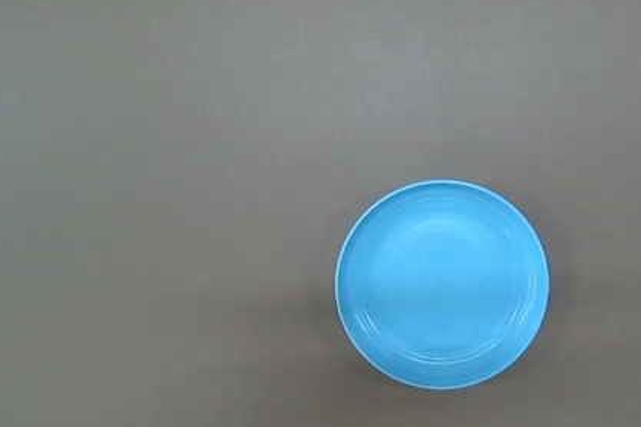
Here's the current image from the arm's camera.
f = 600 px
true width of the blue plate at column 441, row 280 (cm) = 19.7
